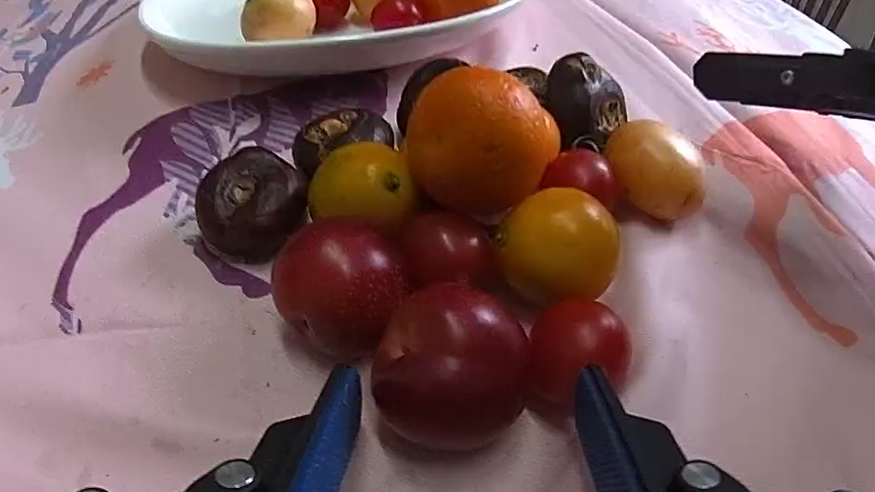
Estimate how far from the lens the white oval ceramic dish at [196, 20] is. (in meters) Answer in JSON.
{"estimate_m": 0.281}
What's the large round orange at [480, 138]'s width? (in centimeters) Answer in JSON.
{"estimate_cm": 4.4}
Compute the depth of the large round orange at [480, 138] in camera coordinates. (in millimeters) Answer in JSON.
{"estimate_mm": 142}
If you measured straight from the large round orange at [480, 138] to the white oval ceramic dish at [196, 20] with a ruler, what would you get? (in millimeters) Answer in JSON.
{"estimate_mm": 258}
